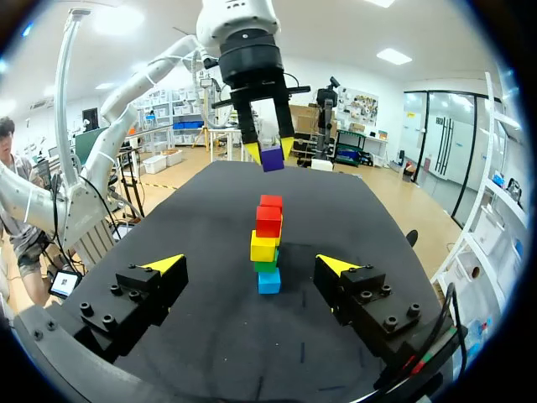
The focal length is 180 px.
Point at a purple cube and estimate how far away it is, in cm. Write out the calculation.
Location: (271, 155)
Opposite edges: (270, 148), (274, 170)
Size in pixels = √((274 - 270)² + (170 - 148)²) = 22 px
Actual size ≈ 3.2 cm
Depth = focal length · actual size / size in pixels = 180 · 3.2 / 22 = 26.2 cm
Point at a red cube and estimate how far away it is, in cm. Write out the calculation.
Location: (269, 216)
Opposite edges: (267, 236), (269, 206)
Size in pixels = √((269 - 267)² + (236 - 206)²) = 30 px
Actual size ≈ 3.9 cm
Depth = focal length · actual size / size in pixels = 180 · 3.9 / 30 = 23.4 cm
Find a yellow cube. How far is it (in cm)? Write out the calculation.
Location: (262, 247)
Opposite edges: (251, 245), (275, 248)
Size in pixels = √((275 - 251)² + (248 - 245)²) = 24 px
Actual size ≈ 3.0 cm
Depth = focal length · actual size / size in pixels = 180 · 3.0 / 24 = 22.5 cm
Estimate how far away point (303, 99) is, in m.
3.844
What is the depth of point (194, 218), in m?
0.397
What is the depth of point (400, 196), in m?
2.377
